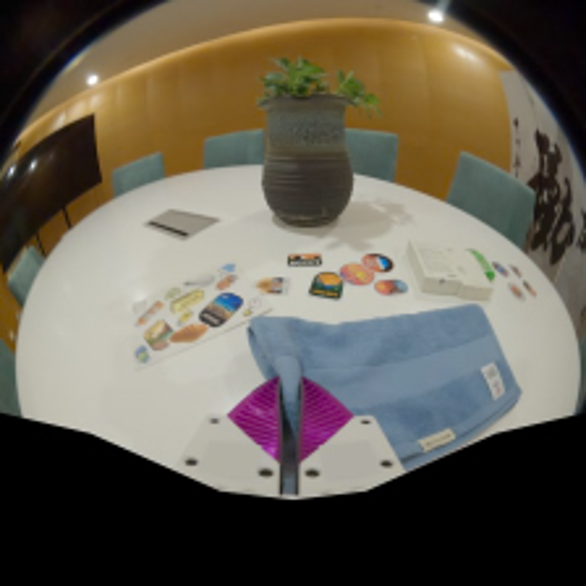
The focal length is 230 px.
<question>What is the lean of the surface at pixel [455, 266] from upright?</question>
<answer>89 deg</answer>
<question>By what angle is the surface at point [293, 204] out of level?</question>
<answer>87 deg</answer>
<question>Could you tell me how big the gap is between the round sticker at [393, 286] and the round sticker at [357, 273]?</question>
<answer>1 centimeter</answer>
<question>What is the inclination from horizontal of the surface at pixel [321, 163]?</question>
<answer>74 deg</answer>
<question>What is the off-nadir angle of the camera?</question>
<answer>48 deg</answer>
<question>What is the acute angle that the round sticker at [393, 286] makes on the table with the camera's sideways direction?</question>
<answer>8 deg</answer>
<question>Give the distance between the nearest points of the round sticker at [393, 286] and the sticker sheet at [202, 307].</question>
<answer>16 centimeters</answer>
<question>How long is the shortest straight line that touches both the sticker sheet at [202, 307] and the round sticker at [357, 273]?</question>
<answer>12 centimeters</answer>
